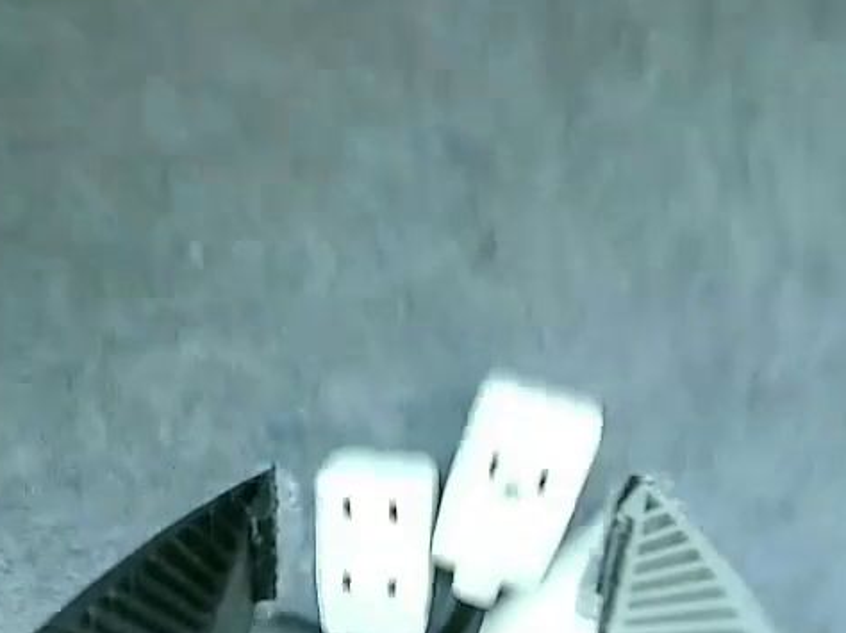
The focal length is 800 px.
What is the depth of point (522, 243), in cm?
20.5
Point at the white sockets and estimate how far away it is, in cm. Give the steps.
Position in the image: (377, 542)
Edges: (315, 550), (431, 558)
Apparent size = √((431 − 315)² + (558 − 550)²) = 116 px
Real size ≈ 3.0 cm
Distance = focal length × real size ÷ apparent size = 800 × 3.0 ÷ 116 = 20.7 cm
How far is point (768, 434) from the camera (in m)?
0.195
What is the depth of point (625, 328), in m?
0.201
